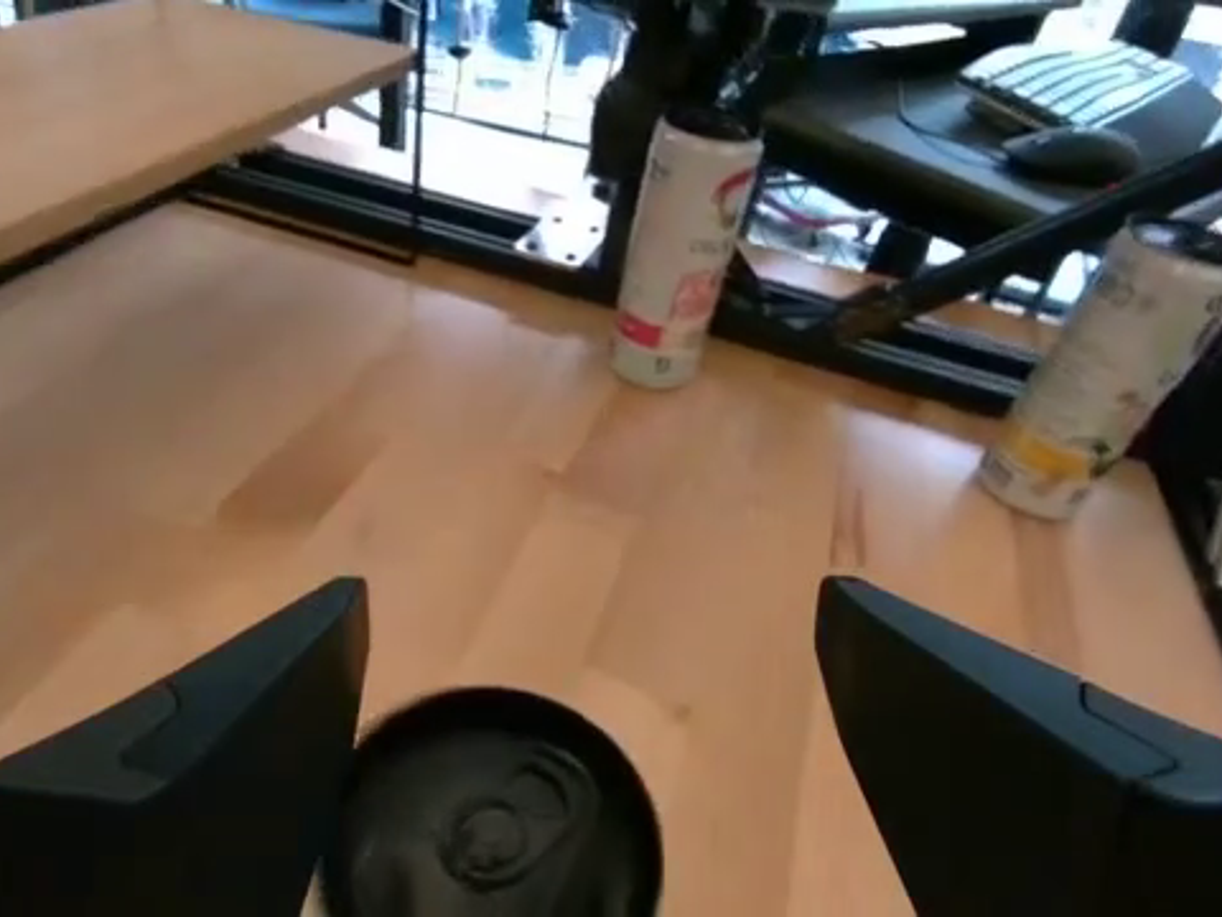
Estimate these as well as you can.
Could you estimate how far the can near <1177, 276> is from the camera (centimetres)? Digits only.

36.7

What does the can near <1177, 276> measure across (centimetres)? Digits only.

5.5

